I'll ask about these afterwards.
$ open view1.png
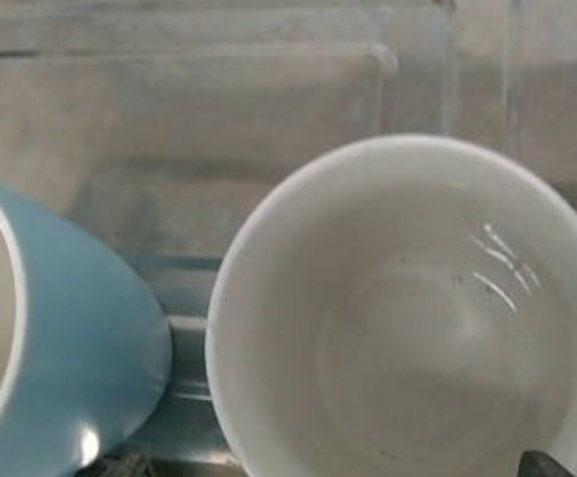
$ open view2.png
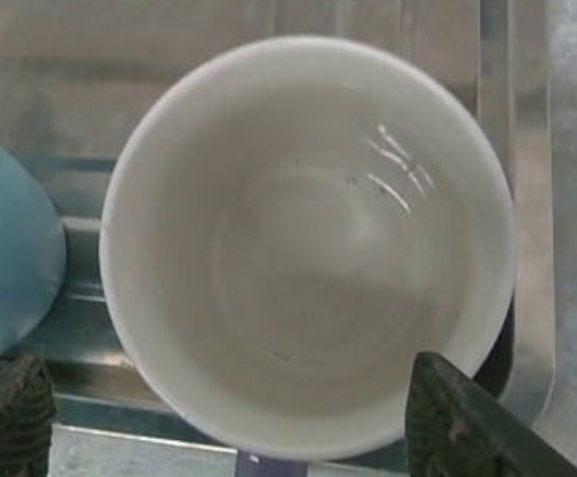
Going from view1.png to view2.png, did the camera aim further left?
No.
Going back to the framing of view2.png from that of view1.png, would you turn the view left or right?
Right.
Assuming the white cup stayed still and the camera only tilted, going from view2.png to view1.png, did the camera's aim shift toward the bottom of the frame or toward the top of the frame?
Toward the top of the frame.
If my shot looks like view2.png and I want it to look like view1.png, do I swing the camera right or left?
Left.
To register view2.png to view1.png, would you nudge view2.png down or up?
Down.
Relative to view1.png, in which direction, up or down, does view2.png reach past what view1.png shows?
Down.
